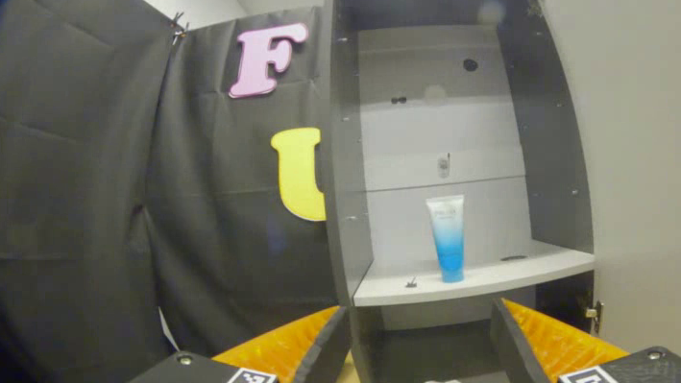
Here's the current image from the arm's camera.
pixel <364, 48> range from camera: 29.4 inches
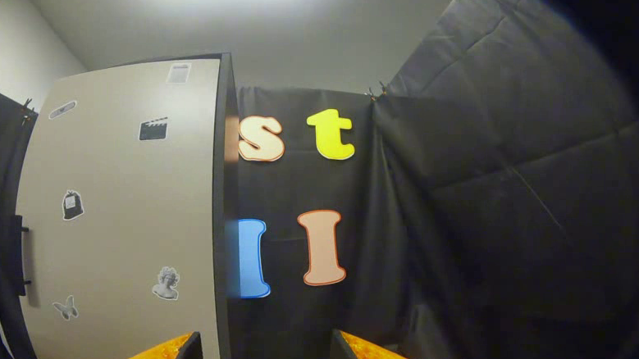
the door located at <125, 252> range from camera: 11.4 inches
